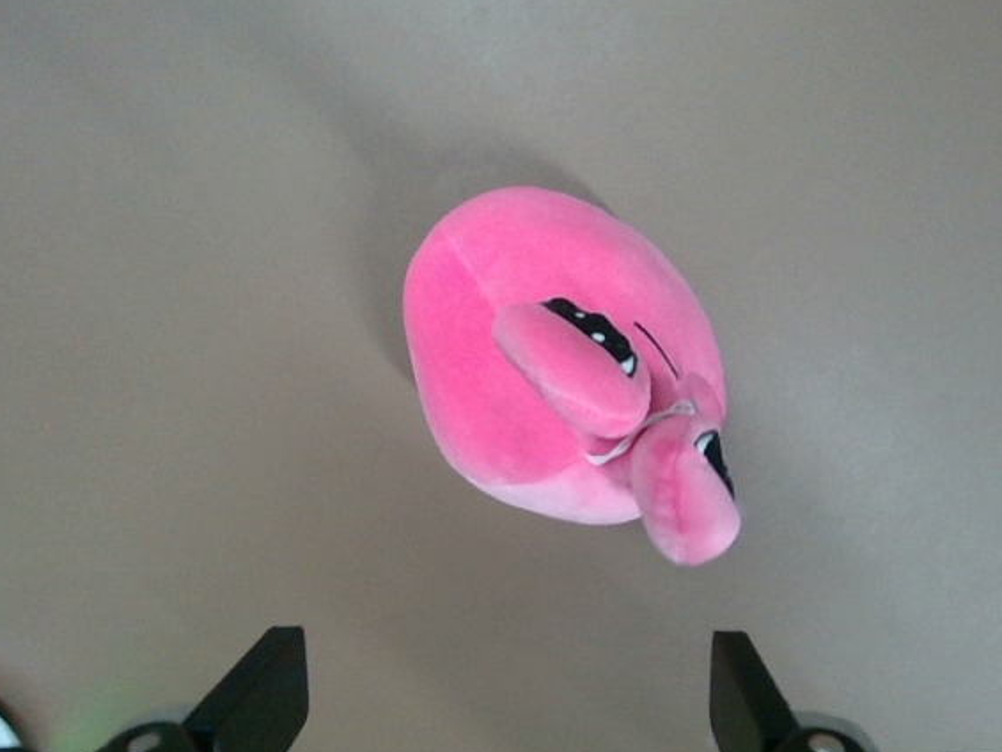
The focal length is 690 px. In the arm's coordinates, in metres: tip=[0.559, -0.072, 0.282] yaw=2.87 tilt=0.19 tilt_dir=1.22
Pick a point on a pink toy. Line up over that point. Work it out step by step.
Pink toy: pixel (525, 419)
Spot straight below the gripper: (543, 388)
Offset right in the picture: about -0.003 m
Offset up in the picture: about 0.018 m, ignoring height (the point only appears below the landing spot because of the viewpoint)
Picture right, in the arm's axes = (cos(yaw), sin(yaw)) = (cos(2.87), sin(2.87)) = (-0.963, 0.268)
Picture up, in the arm's axes = (-sin(yaw), cos(yaw)) = (-0.268, -0.963)
Move = offset right * picture right + offset up * picture up = -0.003 * (-0.963, 0.268) + 0.018 * (-0.268, -0.963) = (-0.002, -0.018) m
Target = tip + move = (0.559, -0.072) + (-0.002, -0.018) = (0.557, -0.090) m
Distance to move = sqrt((-0.002)^2 + (-0.018)^2) = 0.018 m
Lined up to begin with (within 0.02 m)? 0.018 < 0.02, so yes
